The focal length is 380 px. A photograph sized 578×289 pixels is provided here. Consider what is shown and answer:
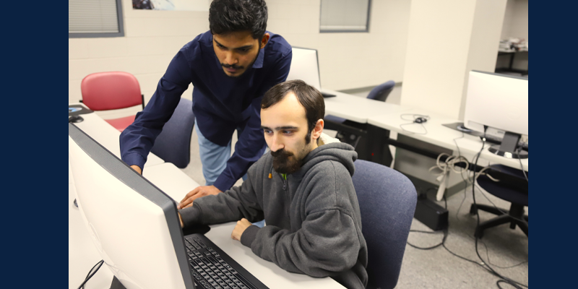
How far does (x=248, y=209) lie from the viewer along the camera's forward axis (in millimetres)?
1163

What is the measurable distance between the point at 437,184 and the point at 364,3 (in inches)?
158

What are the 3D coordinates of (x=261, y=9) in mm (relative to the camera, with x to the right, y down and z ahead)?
(-84, -405, 1152)

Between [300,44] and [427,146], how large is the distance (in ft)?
8.98

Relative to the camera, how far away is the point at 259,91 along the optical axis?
1.52 meters

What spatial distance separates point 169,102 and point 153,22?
2.82m

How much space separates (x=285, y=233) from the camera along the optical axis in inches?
38.5

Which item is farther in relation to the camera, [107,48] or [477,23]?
[107,48]

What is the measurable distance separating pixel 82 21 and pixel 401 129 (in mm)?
2993

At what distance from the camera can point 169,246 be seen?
521mm

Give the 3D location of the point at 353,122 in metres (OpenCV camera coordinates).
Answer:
(0.47, -0.16, 2.81)

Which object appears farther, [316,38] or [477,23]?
[316,38]

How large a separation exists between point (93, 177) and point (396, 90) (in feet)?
21.8

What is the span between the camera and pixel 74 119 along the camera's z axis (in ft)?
7.19

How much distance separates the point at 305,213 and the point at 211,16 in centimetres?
63

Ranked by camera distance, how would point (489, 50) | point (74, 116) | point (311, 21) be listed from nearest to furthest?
point (74, 116)
point (489, 50)
point (311, 21)

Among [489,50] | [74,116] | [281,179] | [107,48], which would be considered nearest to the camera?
[281,179]

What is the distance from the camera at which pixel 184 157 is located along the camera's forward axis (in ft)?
6.61

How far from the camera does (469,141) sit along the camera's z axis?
6.86 ft

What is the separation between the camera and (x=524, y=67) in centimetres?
675

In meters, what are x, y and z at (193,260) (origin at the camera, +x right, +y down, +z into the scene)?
(-0.23, 0.28, 0.93)

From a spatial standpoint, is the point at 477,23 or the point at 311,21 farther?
the point at 311,21

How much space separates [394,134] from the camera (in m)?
4.13
